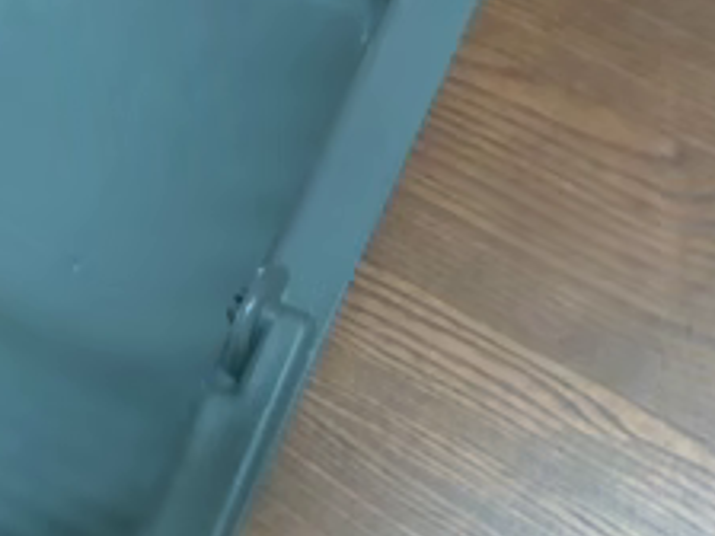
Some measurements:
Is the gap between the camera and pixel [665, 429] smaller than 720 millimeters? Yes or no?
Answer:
yes
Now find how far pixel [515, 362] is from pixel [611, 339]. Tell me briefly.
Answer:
approx 44 millimeters
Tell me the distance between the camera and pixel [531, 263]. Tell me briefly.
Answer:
Approximately 487 millimeters.
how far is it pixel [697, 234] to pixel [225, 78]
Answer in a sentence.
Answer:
It's about 229 millimeters.
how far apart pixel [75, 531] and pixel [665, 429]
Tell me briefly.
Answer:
~258 millimeters
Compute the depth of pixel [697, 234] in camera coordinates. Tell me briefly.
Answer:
491 millimeters from the camera.
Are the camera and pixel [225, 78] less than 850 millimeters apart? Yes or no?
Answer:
yes
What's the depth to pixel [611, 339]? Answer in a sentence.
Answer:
Its depth is about 475 millimeters.
